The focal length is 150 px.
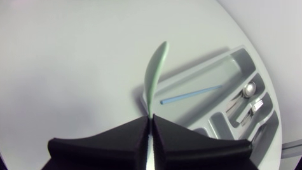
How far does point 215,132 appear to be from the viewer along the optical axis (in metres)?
0.258

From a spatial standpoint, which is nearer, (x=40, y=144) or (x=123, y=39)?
(x=40, y=144)

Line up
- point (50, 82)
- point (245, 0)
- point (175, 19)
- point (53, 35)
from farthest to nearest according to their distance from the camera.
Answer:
point (245, 0) → point (175, 19) → point (53, 35) → point (50, 82)

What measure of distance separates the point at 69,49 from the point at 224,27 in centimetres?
52.0

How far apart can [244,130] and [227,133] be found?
0.379ft

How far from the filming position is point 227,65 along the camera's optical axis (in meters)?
0.374

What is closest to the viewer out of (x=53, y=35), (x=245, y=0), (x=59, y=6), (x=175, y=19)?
(x=53, y=35)

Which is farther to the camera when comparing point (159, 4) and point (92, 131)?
point (159, 4)

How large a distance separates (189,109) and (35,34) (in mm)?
348

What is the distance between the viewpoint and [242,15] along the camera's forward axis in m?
0.522

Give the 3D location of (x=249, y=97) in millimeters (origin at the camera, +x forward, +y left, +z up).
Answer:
(348, -285, -39)

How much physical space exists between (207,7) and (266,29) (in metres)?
0.302

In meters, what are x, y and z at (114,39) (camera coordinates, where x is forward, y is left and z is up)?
(0.270, 0.072, 0.089)

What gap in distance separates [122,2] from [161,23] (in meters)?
0.116

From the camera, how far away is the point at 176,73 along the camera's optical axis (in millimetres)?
294

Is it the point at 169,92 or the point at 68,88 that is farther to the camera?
the point at 169,92

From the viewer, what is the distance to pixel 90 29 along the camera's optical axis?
0.846ft

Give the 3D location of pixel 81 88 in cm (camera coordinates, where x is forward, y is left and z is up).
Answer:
(21.4, 11.1, -0.6)

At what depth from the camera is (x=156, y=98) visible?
25.3cm

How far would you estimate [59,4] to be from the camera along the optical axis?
0.252 metres

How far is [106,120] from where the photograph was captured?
21.1 centimetres

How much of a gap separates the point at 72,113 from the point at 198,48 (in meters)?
0.321

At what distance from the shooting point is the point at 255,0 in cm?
43.0
